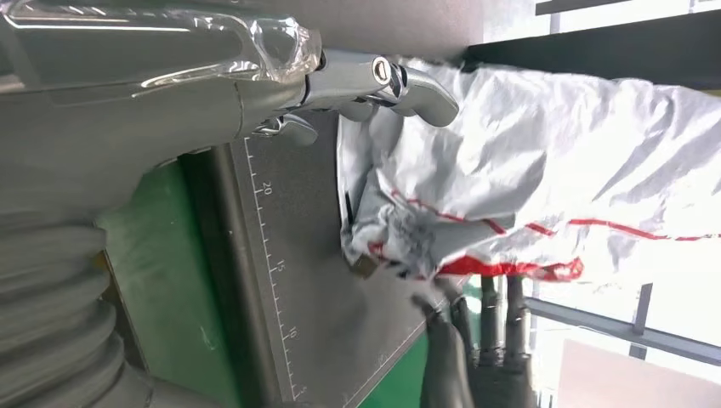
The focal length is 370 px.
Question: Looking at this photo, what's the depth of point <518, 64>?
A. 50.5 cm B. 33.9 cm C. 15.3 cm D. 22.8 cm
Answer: B

